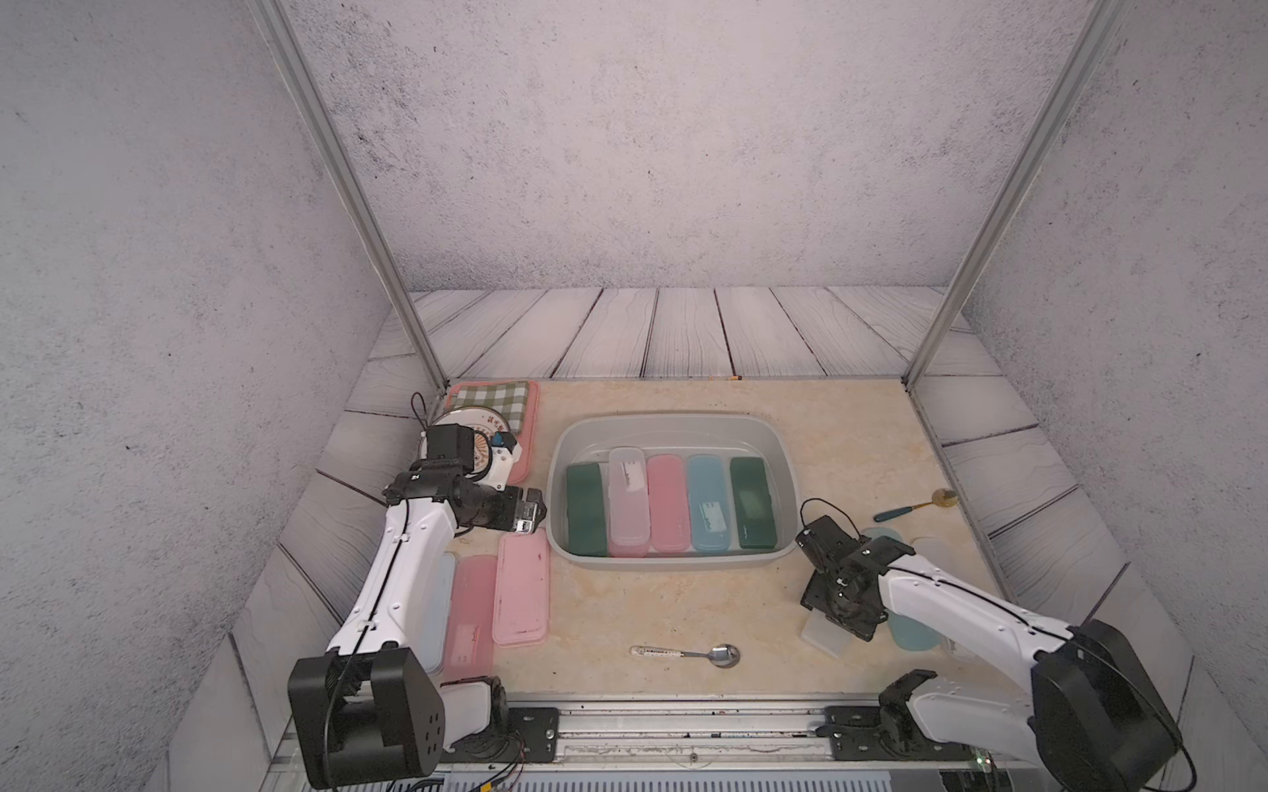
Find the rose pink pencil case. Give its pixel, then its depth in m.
(469, 641), 0.824 m
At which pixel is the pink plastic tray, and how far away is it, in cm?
(525, 441), 111.0 cm
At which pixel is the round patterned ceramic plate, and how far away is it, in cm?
(482, 422), 112.1 cm
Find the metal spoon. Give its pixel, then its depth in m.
(728, 656), 0.796 m
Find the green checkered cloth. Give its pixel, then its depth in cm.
(507, 398), 118.5 cm
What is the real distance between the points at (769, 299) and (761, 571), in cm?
57.7
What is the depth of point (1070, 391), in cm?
80.7
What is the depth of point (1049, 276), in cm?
84.1
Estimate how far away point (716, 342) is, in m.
1.190
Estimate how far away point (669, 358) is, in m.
1.229
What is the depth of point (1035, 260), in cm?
87.7
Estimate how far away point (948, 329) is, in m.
1.119
